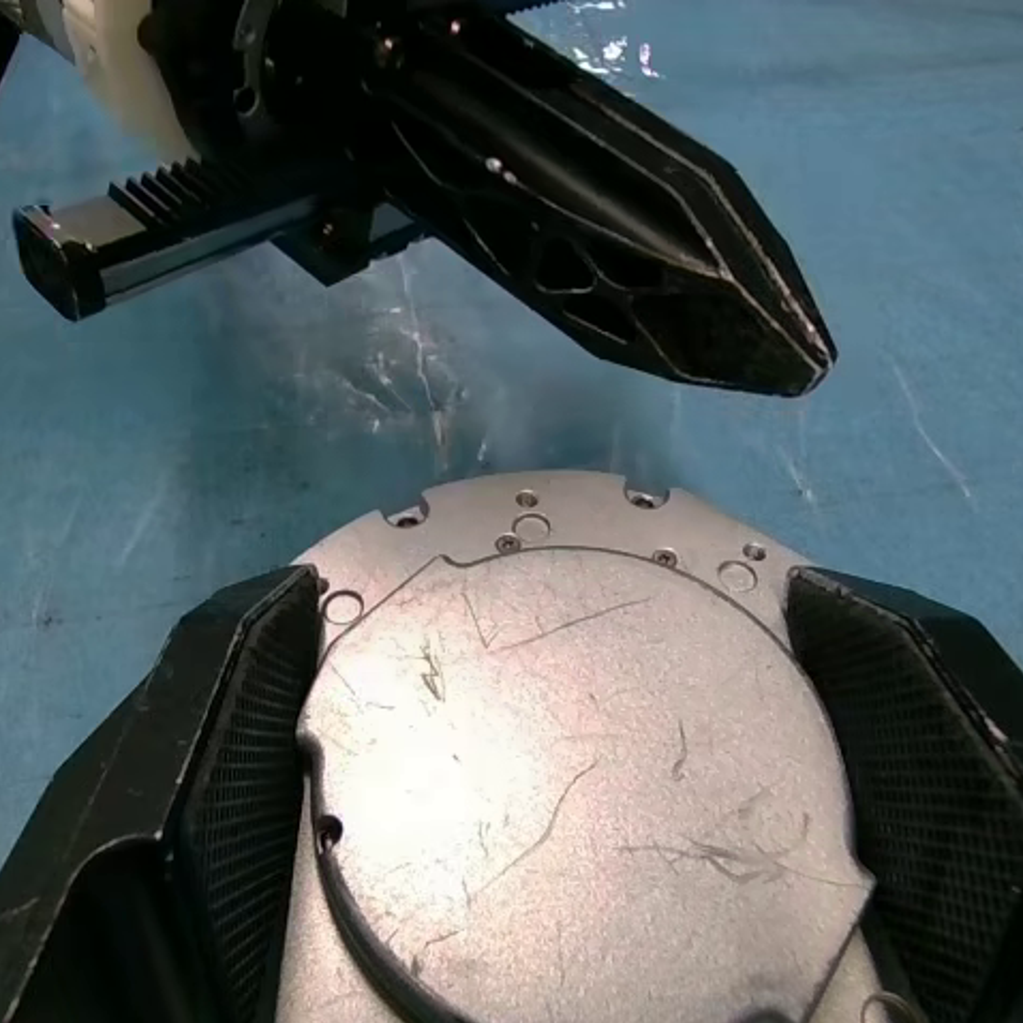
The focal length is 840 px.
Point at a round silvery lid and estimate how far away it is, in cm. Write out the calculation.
Pixel: (581, 801)
Edge pixels: (309, 749), (835, 749)
Apparent size = 835 - 309 = 526 px
True size ≈ 5.2 cm
Distance = focal length · true size / apparent size = 840 · 5.2 / 526 = 8.3 cm
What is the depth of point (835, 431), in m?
0.19
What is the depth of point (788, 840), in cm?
7.6
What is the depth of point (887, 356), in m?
0.21
